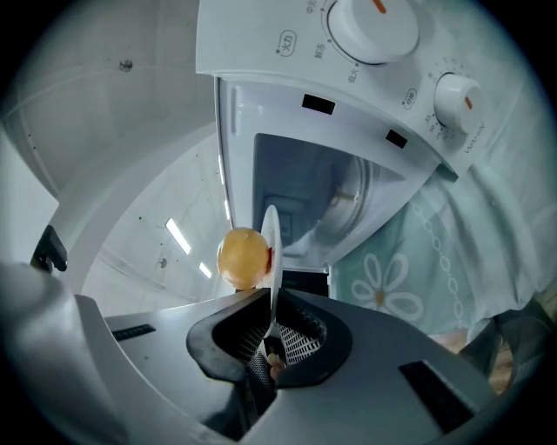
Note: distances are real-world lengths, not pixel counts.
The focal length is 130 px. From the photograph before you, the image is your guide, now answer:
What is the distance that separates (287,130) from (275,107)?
20 mm

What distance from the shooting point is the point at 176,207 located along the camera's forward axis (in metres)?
2.725

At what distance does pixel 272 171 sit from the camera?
0.389 metres

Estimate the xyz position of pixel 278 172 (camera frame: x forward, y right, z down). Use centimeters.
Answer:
(39.2, -0.2, -15.7)

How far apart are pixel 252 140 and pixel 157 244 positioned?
3.464 meters

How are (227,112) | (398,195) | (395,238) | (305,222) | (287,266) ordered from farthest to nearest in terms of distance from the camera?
(305,222) → (287,266) → (395,238) → (398,195) → (227,112)

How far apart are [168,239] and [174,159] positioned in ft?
7.768

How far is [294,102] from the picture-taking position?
0.242 ft

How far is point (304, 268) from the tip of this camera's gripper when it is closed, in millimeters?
241

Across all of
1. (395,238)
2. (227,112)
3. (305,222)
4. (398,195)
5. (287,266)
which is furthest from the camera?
(305,222)

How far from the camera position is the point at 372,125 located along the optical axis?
0.078 meters

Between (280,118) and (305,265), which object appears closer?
(280,118)

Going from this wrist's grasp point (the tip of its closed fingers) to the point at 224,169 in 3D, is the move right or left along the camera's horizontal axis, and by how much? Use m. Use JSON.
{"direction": "left", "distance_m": 0.048}

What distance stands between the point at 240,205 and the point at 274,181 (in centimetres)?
28.3

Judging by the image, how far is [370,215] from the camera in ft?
0.562

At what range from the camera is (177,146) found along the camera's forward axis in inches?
43.57

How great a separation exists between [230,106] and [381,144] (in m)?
0.131

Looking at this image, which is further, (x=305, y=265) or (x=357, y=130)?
(x=305, y=265)

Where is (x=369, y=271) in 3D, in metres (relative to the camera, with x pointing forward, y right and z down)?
(0.201, 0.164, 0.088)

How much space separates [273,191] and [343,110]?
38.3 cm

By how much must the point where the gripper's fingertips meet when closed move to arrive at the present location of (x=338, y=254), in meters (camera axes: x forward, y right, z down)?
(0.158, 0.136, 0.015)

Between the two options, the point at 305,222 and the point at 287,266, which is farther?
the point at 305,222

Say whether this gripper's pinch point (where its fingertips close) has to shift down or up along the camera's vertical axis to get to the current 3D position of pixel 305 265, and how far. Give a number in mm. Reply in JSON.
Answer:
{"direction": "down", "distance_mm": 57}

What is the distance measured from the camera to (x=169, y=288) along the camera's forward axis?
2555 millimetres

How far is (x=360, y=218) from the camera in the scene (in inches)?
7.37

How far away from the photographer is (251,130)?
9.2 cm

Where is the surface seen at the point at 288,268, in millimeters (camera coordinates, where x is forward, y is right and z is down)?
(323, 25, 116)
